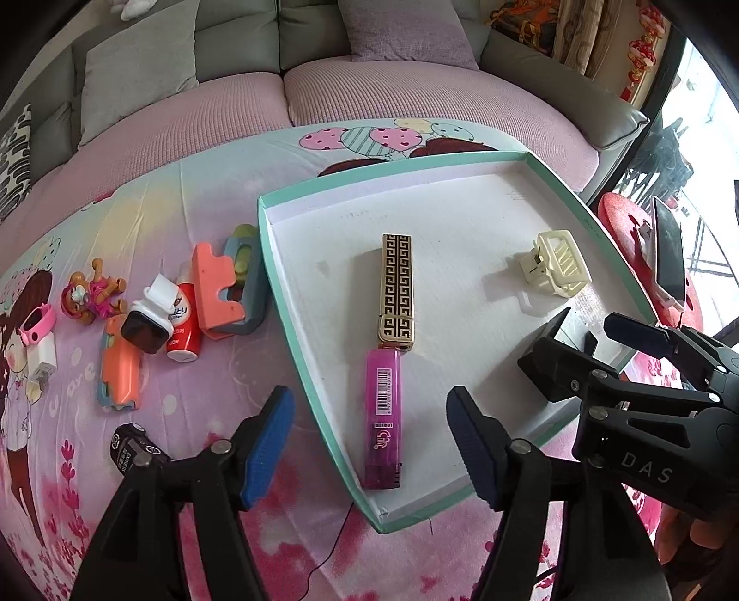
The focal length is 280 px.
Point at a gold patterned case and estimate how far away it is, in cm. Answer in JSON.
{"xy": [396, 289], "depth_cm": 17.2}
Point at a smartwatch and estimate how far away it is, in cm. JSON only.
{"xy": [146, 319], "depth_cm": 13.0}
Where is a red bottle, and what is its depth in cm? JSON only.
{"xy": [185, 319], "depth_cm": 15.9}
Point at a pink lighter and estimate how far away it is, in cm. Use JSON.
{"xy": [382, 416], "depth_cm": 14.6}
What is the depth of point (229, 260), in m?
0.174
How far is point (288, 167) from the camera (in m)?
0.251
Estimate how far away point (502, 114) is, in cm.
41.3
